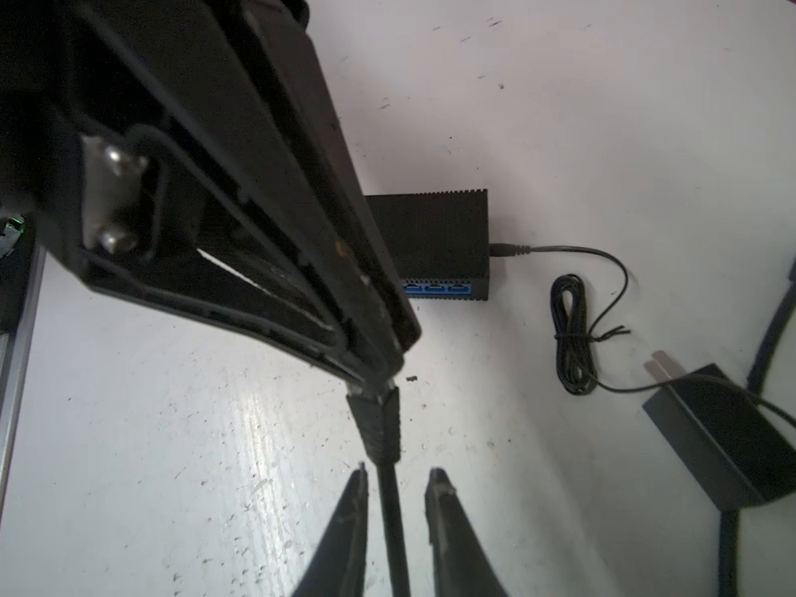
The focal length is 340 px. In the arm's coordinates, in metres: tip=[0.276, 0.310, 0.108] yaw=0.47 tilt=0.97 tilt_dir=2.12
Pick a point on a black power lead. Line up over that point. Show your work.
Black power lead: at (576, 369)
Going straight down, the gripper lands at: (393, 484)
Gap right in the image: about 0.092 m
Gap up in the image: about 0.053 m
Image right, in the arm's axes = (cos(yaw), sin(yaw)) = (cos(0.47), sin(0.47)) = (0.892, 0.453)
Image up, in the arm's axes = (-sin(yaw), cos(yaw)) = (-0.453, 0.892)
Move = gap right * image right + gap up * image up = 0.092 * (0.892, 0.453) + 0.053 * (-0.453, 0.892) = (0.058, 0.089) m
Goal = tip + move = (0.276, 0.310) + (0.058, 0.089) = (0.334, 0.399) m
Length of the move = sqrt(0.058^2 + 0.089^2) = 0.106 m
Lined up before moving (within 0.02 m)? 0.106 >= 0.02, so no
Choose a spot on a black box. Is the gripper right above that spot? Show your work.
Black box: at (434, 227)
Going straight down, the gripper lands at: (393, 484)
Gap right in the image: about 0.018 m
Gap up in the image: about 0.140 m
Image right, in the arm's axes = (cos(yaw), sin(yaw)) = (cos(0.47), sin(0.47)) = (0.892, 0.453)
Image up, in the arm's axes = (-sin(yaw), cos(yaw)) = (-0.453, 0.892)
Move = gap right * image right + gap up * image up = 0.018 * (0.892, 0.453) + 0.140 * (-0.453, 0.892) = (-0.047, 0.133) m
Goal = tip + move = (0.276, 0.310) + (-0.047, 0.133) = (0.229, 0.443) m
Length of the move = sqrt((-0.047)^2 + 0.133^2) = 0.141 m
Lined up (within 0.02 m)? 0.141 >= 0.02, so no
